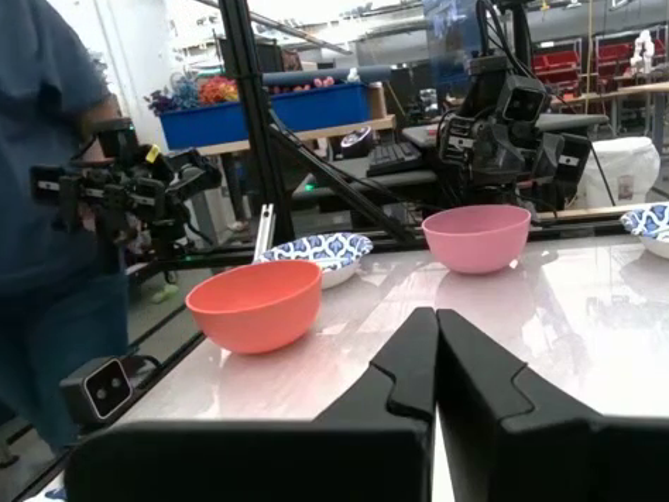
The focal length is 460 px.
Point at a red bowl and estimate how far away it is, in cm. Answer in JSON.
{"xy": [250, 327], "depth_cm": 47.7}
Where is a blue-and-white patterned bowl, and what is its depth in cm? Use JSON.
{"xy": [338, 248], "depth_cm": 73.8}
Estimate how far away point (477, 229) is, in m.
0.73
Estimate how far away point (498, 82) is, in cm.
60.2
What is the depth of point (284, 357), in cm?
50.3
